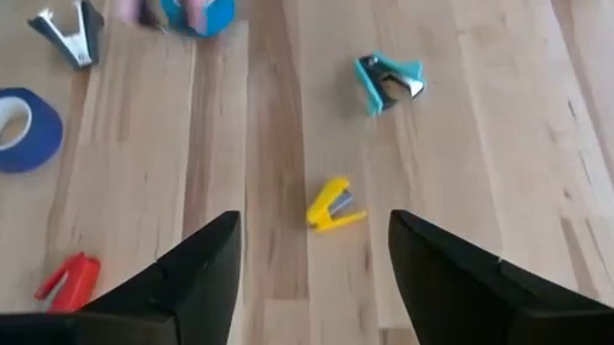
In this image, the depth of the grey staple remover located at (79, 51) is roughly 0.308m.
The real-world distance between point (313, 29) and the dark blue tape located at (9, 131) is approximately 0.262m.
From the lens, point (597, 187) is about 0.298m away.
A straight line from the grey staple remover located at (79, 51) to point (596, 147) would be 0.413m long.
Point (307, 174) is at a depth of 0.295m.
The distance separating the yellow stapler located at (331, 203) and the teal staple remover located at (393, 74) is roughly 0.114m.
Point (596, 147) sits 0.308m from the camera.
Point (597, 187) and point (307, 73) are 0.232m apart.
